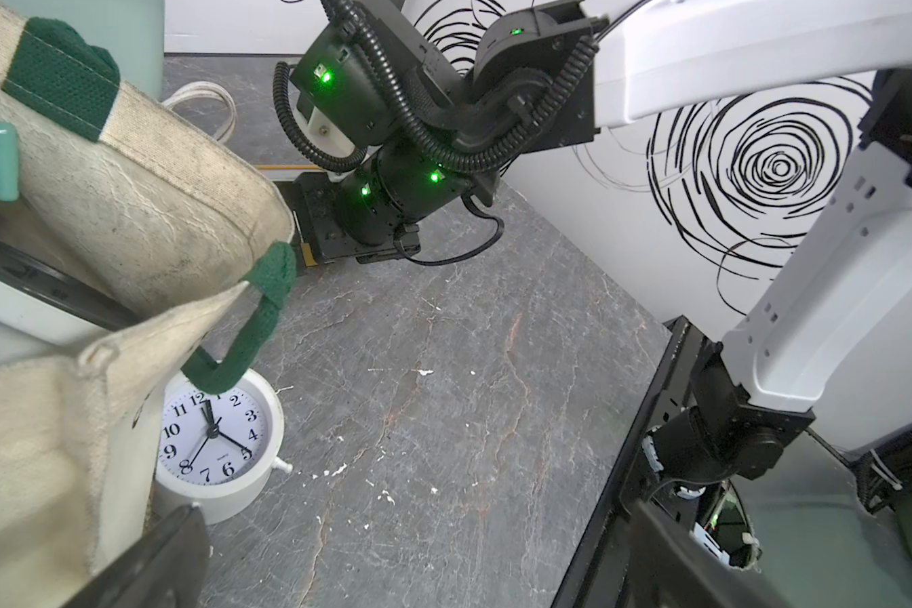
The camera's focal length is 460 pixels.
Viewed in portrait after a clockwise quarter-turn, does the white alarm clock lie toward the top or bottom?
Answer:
top
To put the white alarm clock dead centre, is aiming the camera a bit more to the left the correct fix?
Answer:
yes
